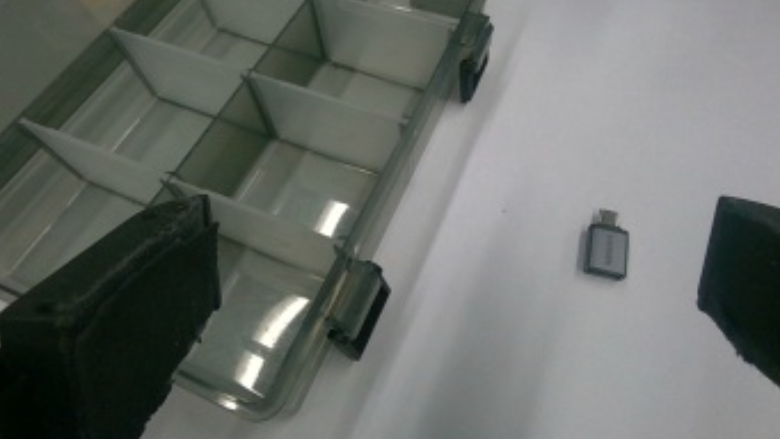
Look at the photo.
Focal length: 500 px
**Estimate the camera's range to the box.**
17cm, roughly.

**The adapter is how far from the camera?**
Depth: 18cm.

